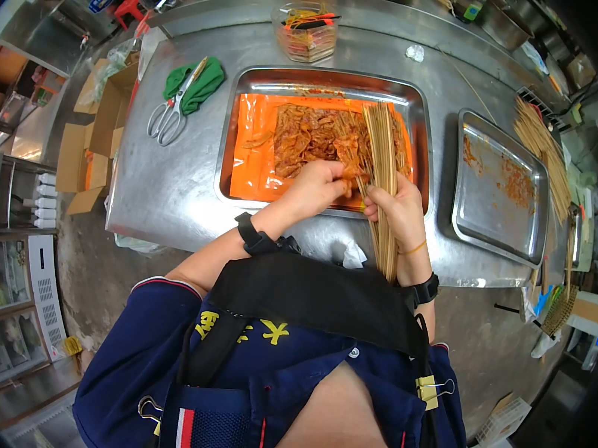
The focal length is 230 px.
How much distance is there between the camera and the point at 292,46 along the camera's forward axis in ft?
1.24

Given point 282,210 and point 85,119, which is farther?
point 85,119

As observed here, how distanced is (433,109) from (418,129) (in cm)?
10.4

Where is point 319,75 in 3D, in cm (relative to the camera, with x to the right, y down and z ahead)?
(4.8, -29.6, 39.3)

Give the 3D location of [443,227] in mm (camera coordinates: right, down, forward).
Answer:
(298, 8, 407)

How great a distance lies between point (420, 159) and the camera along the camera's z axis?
1.266ft

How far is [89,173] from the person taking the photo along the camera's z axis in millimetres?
933

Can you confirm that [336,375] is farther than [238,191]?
No

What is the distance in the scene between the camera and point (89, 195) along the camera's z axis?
83.0 centimetres

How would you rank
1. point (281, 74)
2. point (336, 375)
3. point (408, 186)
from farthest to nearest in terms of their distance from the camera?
point (281, 74) > point (408, 186) > point (336, 375)

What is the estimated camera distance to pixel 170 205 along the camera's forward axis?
42.6 centimetres

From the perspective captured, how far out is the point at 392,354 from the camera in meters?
0.18

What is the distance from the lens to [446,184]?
1.348 feet

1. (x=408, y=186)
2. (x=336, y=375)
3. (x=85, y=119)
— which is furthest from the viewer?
(x=85, y=119)

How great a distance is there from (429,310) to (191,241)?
0.45 meters

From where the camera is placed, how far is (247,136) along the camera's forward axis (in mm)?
415

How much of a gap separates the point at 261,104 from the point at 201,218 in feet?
0.84

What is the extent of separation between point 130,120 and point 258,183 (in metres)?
0.42

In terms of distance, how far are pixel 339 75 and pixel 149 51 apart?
60.0cm

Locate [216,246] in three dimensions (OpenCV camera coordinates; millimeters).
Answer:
(-113, 32, 300)

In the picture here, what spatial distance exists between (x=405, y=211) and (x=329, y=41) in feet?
1.27

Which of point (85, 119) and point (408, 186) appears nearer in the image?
point (408, 186)

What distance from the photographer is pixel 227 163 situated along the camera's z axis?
0.40 meters
